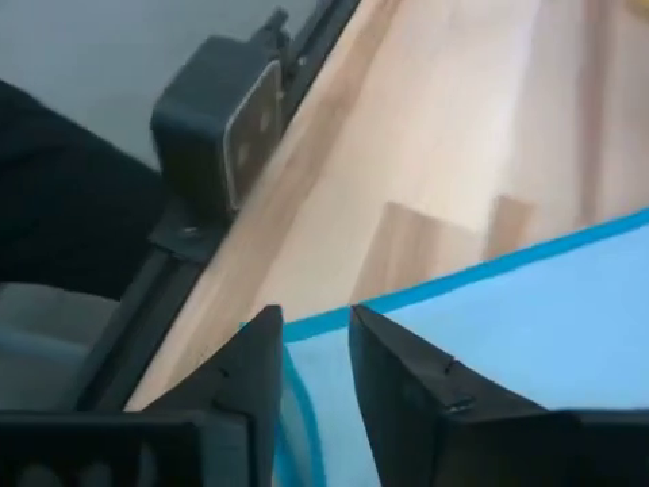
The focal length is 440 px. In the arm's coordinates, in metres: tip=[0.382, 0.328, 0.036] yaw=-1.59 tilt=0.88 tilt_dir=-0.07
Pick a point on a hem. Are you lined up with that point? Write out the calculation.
Hem: pixel (306, 406)
Spot straight below the gripper: (294, 369)
Gap right in the image ~ 0.004 m
Gap up in the image ~ -0.013 m
Image right, in the arm's axes = (cos(yaw), sin(yaw)) = (cos(-1.59), sin(-1.59)) = (-0.019, -1.000)
Image up, in the arm's axes = (-sin(yaw), cos(yaw)) = (1.000, -0.019)
Move = gap right * image right + gap up * image up = 0.004 * (-0.019, -1.000) + (-0.013) * (1.000, -0.019) = (-0.013, -0.004) m
New position = tip + move = (0.382, 0.328) + (-0.013, -0.004) = (0.369, 0.324) m
Distance to move = sqrt((-0.013)**2 + (-0.004)**2) = 0.014 m
Lined up (within 0.02 m)? 0.014 < 0.02, so yes
